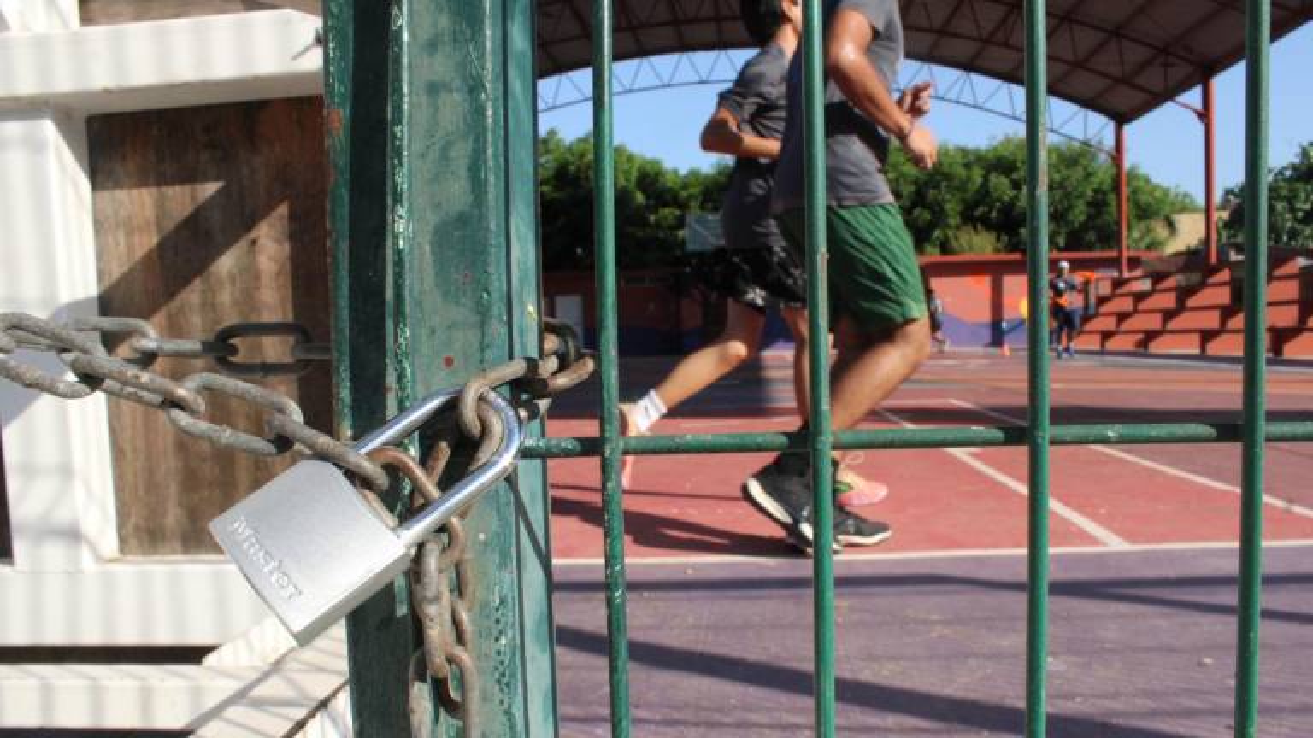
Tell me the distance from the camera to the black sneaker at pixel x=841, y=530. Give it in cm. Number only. 259
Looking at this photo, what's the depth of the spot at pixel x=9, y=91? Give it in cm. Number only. 225
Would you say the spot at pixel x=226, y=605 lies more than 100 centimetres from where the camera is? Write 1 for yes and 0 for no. 1
